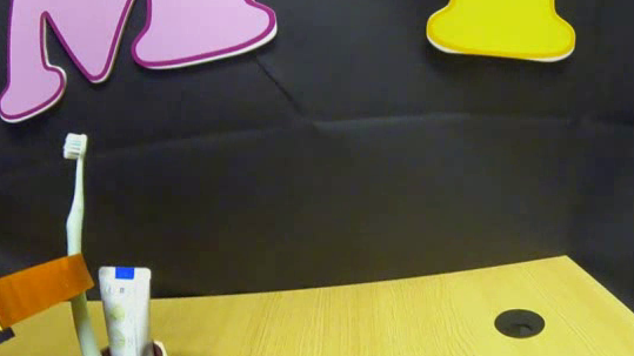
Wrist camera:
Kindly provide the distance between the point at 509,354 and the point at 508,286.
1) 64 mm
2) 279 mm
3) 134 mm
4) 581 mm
3
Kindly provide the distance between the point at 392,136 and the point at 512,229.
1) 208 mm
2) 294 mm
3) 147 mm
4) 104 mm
1
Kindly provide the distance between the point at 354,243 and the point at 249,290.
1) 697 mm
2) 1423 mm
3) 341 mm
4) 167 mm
4
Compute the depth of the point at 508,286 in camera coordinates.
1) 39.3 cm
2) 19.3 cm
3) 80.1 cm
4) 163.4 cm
1
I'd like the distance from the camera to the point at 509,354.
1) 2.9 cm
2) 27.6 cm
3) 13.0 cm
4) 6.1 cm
2
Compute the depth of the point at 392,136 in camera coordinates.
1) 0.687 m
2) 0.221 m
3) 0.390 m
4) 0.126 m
3
